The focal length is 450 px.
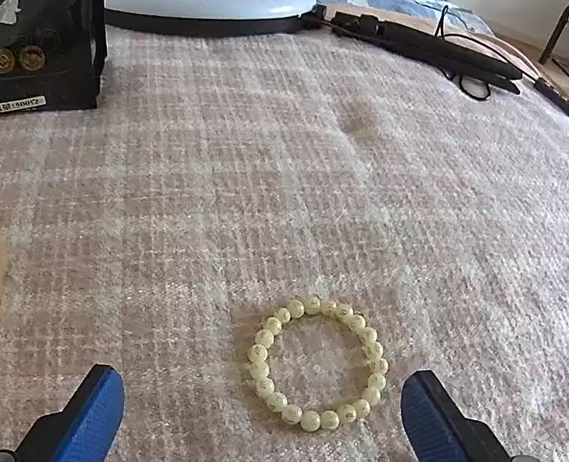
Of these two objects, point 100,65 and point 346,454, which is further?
point 100,65

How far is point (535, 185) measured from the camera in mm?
318

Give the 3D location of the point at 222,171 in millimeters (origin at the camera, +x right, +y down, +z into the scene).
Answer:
(-34, -33, 245)

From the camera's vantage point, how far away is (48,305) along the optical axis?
0.558ft

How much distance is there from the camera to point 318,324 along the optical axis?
19.4 cm

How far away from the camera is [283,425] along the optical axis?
0.525 feet

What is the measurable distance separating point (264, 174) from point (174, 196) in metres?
0.054

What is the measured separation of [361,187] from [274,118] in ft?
0.256

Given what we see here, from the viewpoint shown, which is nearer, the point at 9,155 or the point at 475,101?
the point at 9,155

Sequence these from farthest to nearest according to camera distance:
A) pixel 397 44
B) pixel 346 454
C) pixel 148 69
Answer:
pixel 397 44, pixel 148 69, pixel 346 454

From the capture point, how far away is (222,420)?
15.6cm

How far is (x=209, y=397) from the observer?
0.528ft

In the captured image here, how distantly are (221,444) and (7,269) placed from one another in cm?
12.4

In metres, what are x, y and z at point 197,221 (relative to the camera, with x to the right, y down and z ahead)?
(-0.042, -0.005, 0.217)

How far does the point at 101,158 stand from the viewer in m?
0.234

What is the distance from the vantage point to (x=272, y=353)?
0.593 ft

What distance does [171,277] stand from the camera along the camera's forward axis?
193mm

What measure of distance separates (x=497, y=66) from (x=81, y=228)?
43.3 centimetres

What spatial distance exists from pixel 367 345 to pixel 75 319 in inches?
4.93

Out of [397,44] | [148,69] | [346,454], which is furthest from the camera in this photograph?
[397,44]

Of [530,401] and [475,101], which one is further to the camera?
[475,101]

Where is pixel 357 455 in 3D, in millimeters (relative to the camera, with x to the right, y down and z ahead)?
(30, 87, 157)

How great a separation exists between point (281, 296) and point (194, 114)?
141 millimetres
